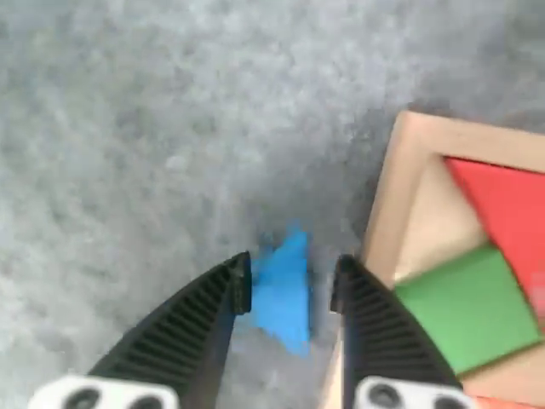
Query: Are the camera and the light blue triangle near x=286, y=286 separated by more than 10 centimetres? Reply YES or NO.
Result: YES
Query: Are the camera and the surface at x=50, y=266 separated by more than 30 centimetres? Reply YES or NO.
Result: NO
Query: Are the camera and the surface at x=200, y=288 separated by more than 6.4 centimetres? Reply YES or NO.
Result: YES
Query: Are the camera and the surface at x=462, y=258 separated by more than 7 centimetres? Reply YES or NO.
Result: YES
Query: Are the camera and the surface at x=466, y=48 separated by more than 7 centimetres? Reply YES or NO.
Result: YES
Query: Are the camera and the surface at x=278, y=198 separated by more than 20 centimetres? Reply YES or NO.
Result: NO
